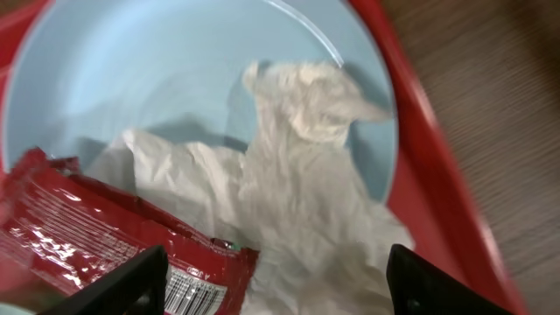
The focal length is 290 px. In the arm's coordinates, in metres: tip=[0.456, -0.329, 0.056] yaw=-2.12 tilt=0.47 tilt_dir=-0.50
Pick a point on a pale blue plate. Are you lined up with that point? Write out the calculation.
Pale blue plate: at (175, 71)
Where the gripper would land: (279, 237)
Error right in the image ≈ -0.056 m
Error up in the image ≈ 0.080 m
Image right, in the arm's axes = (cos(yaw), sin(yaw)) = (cos(-2.12), sin(-2.12)) = (-0.522, -0.853)
Image up, in the arm's axes = (-sin(yaw), cos(yaw)) = (0.853, -0.522)
Move = error right × image right + error up × image up = -0.056 × (-0.522, -0.853) + 0.080 × (0.853, -0.522) = (0.097, 0.006) m
Goal = tip + move = (0.456, -0.329) + (0.097, 0.006) = (0.553, -0.323) m
Length of the move = √(0.097² + 0.006²) = 0.097 m
Lined up (within 0.02 m)? 0.097 ≥ 0.02, so no
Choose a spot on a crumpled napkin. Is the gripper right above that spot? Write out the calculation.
Crumpled napkin: at (297, 192)
Where the gripper would land: (279, 237)
Error right in the image ≈ 0.008 m
Error up in the image ≈ 0.019 m
Image right, in the arm's axes = (cos(yaw), sin(yaw)) = (cos(-2.12), sin(-2.12)) = (-0.522, -0.853)
Image up, in the arm's axes = (-sin(yaw), cos(yaw)) = (0.853, -0.522)
Move = error right × image right + error up × image up = 0.008 × (-0.522, -0.853) + 0.019 × (0.853, -0.522) = (0.012, -0.017) m
Goal = tip + move = (0.456, -0.329) + (0.012, -0.017) = (0.468, -0.346) m
Length of the move = √(0.012² + (-0.017)²) = 0.021 m
Lined up (within 0.02 m)? 0.021 ≥ 0.02, so no
